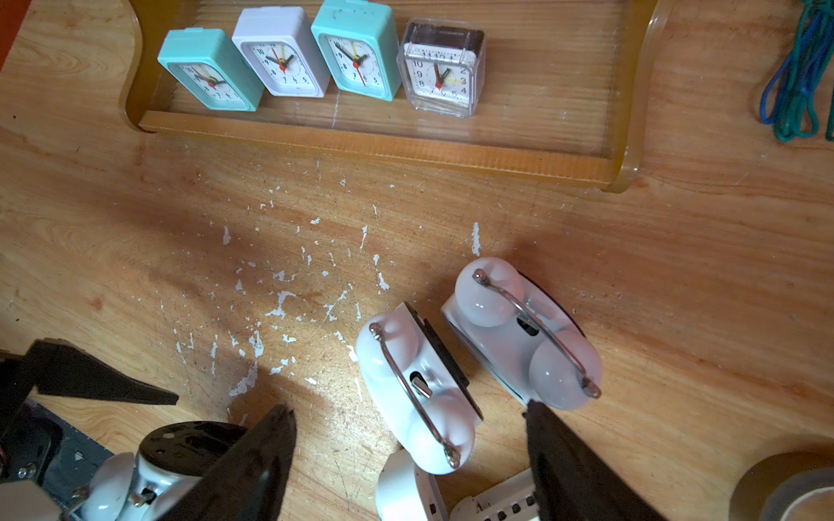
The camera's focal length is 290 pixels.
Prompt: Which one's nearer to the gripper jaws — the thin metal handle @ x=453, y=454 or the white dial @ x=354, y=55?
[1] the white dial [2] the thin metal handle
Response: 2

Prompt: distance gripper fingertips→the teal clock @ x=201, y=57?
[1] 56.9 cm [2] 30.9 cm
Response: 2

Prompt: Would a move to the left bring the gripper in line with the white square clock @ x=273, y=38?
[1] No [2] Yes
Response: 2

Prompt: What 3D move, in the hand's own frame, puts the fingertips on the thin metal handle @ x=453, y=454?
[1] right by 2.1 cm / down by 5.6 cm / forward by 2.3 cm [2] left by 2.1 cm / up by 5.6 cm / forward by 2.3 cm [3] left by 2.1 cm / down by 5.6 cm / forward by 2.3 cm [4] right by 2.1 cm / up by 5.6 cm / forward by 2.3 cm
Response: 1

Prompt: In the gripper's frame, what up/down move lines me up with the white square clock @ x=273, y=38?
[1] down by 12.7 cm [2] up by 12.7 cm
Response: 2

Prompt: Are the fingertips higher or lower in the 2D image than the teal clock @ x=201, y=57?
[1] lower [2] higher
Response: 1

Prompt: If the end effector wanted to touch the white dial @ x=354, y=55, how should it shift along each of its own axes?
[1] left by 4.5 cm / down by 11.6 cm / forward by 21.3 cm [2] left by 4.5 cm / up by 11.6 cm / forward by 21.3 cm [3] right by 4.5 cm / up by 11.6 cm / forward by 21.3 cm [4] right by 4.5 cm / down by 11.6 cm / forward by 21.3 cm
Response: 2

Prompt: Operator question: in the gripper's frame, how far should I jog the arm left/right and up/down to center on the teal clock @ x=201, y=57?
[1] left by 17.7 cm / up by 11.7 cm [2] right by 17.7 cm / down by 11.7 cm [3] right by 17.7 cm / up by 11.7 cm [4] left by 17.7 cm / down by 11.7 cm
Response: 1

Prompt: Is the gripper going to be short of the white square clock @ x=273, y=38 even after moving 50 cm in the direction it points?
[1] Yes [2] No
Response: 2

